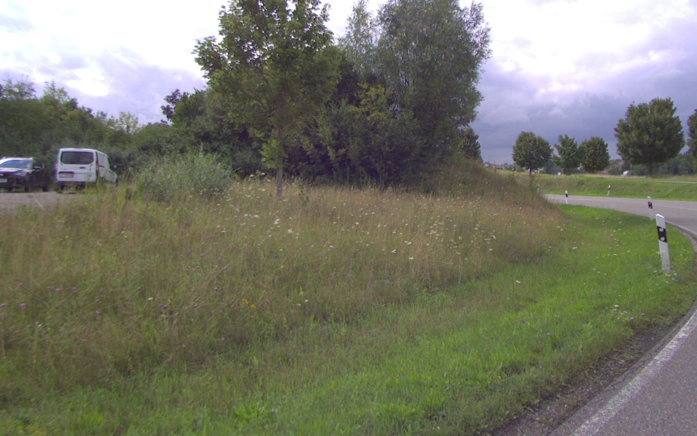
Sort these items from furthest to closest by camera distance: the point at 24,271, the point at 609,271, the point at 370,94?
1. the point at 370,94
2. the point at 609,271
3. the point at 24,271

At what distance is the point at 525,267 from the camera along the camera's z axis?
375 inches

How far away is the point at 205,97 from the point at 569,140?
55.5 metres

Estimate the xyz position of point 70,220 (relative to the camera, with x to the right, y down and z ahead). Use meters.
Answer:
(-4.26, 0.03, 7.48)

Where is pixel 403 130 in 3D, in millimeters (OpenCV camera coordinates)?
(2472, -3807, 21962)

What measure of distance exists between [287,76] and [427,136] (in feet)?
44.8

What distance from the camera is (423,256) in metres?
7.86

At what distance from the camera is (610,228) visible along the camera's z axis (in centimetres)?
1759

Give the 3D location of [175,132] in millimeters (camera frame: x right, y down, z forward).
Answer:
(-10497, -4989, 29226)

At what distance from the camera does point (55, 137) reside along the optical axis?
3085 centimetres

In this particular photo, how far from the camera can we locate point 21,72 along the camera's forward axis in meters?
30.9

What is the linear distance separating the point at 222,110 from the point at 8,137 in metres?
14.4

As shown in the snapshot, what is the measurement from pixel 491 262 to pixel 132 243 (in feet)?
19.7

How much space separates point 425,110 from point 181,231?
1868 centimetres

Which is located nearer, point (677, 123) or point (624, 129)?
point (677, 123)

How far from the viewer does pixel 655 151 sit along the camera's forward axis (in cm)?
5753

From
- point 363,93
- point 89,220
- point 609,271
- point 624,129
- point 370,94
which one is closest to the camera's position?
point 89,220

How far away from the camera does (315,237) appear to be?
8.66 meters

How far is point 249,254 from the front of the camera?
676cm

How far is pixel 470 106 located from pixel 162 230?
19.6 meters

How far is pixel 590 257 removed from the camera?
10.6m

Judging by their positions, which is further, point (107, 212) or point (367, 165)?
point (367, 165)
